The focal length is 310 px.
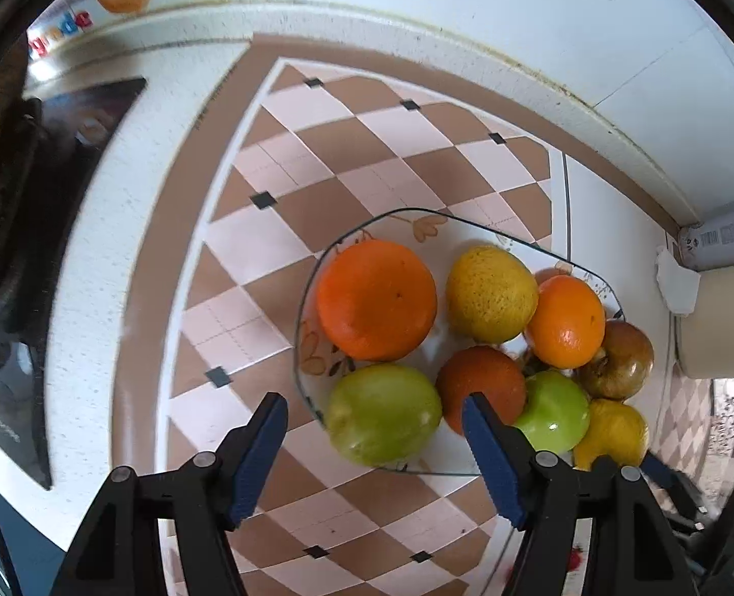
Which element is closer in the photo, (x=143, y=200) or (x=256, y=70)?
(x=143, y=200)

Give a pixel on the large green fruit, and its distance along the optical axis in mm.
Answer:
[385,414], 132 mm

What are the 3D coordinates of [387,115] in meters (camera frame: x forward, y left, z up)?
(0.223, -0.016, 0.148)

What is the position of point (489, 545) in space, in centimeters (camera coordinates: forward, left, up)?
(19.1, -10.5, -21.3)

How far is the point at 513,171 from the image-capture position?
236mm

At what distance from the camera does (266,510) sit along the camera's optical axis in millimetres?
171

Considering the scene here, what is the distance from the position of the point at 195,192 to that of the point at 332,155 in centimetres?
10.3

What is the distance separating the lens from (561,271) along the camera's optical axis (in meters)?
0.202

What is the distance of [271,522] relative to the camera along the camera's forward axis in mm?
170

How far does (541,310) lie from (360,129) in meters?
0.185

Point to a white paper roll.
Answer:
[727,319]

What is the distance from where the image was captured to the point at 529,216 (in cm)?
23.3

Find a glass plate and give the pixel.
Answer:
(315, 283)

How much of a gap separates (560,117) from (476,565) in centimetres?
44.5

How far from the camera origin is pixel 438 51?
214 millimetres

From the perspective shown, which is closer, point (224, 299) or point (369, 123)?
point (224, 299)

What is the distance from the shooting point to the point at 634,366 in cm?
15.7

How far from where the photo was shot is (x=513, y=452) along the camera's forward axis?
2.88 inches

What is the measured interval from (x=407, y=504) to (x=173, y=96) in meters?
0.387

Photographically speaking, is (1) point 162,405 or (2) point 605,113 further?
(2) point 605,113

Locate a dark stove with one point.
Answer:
[19,232]
